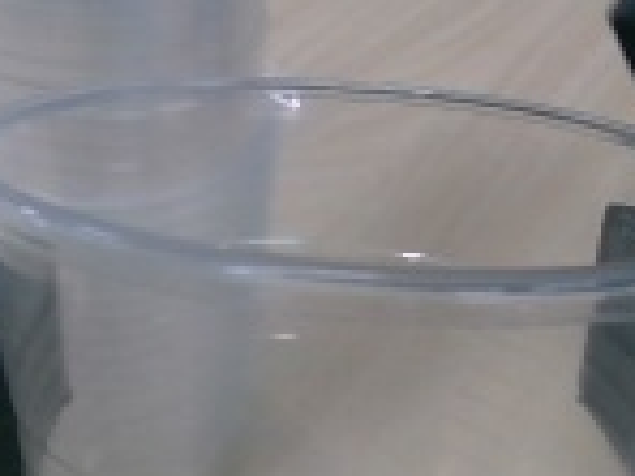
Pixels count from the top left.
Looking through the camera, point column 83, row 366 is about 6.6cm away.
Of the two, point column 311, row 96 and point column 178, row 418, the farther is point column 311, row 96.
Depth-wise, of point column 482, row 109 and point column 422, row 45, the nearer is point column 482, row 109.
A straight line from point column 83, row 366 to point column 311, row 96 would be 7.0cm long.
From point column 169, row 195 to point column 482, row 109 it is 4.2cm.
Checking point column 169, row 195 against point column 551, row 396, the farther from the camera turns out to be point column 169, row 195.
